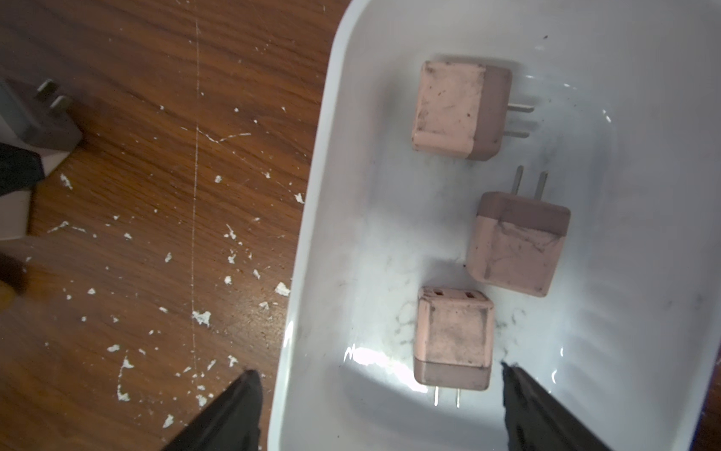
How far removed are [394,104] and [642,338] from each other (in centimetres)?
16.9

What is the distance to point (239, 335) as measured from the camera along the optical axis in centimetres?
19.5

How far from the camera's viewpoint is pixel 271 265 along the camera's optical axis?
0.620 feet

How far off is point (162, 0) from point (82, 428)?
28.8cm

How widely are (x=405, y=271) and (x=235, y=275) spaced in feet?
0.370

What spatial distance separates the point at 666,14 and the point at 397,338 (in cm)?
18.7

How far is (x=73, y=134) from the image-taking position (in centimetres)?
19.6

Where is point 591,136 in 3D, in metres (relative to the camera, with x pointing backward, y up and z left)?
(-0.163, 0.048, -0.134)

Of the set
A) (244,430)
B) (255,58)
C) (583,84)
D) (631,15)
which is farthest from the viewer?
(255,58)

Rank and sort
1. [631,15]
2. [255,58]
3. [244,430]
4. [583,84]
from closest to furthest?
[244,430]
[631,15]
[583,84]
[255,58]

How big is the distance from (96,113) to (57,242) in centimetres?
9.1

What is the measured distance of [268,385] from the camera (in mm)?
195

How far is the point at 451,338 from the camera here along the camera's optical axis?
0.147 m

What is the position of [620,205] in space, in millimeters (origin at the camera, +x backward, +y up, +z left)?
(-157, 11, -146)

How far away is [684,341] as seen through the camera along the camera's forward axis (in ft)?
0.381

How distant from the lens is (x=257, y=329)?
193 mm

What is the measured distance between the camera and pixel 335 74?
0.115 meters

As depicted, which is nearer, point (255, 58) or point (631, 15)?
point (631, 15)

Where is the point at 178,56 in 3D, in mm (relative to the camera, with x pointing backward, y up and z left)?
(-190, 103, 119)

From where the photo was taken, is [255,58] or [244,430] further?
[255,58]

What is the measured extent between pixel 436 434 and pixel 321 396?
0.253ft

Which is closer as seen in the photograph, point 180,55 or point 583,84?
point 583,84

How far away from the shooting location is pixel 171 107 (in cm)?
19.2
